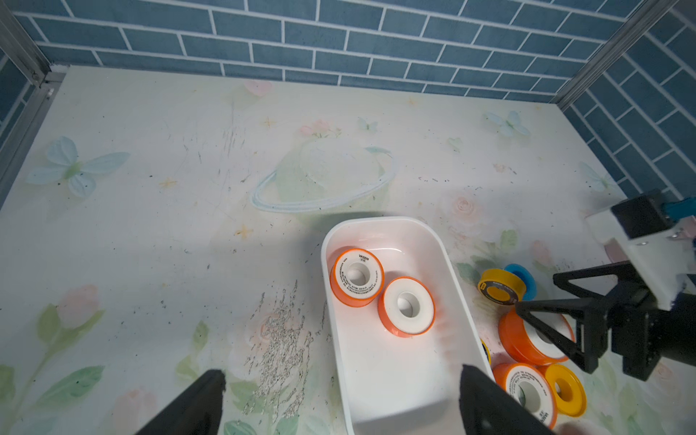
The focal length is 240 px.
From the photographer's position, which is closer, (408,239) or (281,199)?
(408,239)

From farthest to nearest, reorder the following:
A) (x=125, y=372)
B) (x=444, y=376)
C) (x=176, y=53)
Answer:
(x=176, y=53) > (x=444, y=376) > (x=125, y=372)

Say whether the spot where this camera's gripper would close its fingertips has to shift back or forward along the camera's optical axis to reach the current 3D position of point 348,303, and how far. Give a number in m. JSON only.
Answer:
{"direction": "forward", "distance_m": 0.229}

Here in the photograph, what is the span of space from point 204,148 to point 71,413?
0.344 metres

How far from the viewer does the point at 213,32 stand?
45.7cm

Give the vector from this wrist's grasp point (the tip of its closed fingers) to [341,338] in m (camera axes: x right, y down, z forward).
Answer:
(0.001, 0.077, 0.217)

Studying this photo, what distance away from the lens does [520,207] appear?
1.576 feet

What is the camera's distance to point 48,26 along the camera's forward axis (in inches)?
16.37

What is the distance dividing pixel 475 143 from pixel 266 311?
1.780 ft

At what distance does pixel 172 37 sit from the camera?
0.453 meters

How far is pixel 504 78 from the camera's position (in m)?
0.635

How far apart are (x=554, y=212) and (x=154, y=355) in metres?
0.699

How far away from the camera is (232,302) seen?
311 millimetres

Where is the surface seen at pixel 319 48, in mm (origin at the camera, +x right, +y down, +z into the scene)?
(-44, -354, 503)

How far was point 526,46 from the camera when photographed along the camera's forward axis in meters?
0.574

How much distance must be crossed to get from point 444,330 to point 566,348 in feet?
0.420

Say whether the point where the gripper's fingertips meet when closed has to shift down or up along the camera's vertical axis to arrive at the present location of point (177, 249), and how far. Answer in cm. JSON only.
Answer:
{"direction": "up", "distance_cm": 2.7}

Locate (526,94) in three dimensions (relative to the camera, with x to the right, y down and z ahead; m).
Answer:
(0.524, -0.361, 0.686)

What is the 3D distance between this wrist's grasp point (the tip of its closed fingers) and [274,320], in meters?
0.237

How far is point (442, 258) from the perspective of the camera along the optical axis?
32.4cm

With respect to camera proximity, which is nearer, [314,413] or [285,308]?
[314,413]

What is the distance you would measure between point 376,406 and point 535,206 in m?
0.471

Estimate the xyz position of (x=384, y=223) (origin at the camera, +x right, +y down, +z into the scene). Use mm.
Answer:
(60, -9, 335)

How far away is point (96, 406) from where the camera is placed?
9.65 inches

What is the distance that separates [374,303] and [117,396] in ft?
0.979

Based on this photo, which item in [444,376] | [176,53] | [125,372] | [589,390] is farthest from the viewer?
[176,53]
